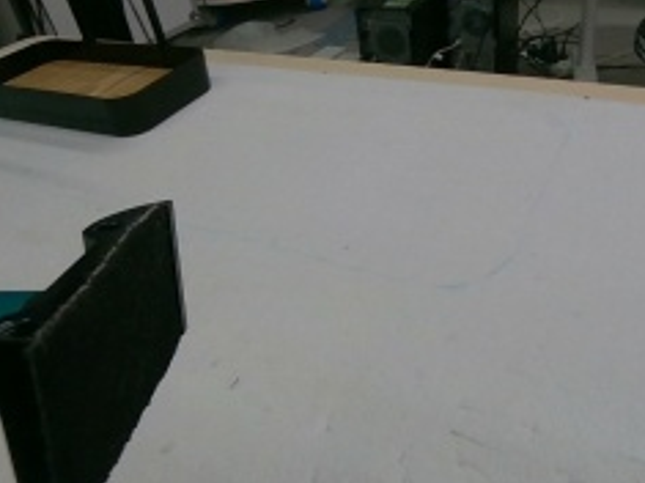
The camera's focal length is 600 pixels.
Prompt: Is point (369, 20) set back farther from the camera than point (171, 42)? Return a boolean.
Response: false

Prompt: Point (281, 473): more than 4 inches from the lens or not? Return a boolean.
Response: true

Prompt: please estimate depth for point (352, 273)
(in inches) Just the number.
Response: 10.8

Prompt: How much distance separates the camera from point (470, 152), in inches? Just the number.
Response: 13.6

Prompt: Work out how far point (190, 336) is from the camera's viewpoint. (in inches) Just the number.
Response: 10.2

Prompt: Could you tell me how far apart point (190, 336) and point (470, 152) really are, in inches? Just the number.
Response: 7.5

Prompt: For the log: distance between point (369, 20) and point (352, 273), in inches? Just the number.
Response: 58.6

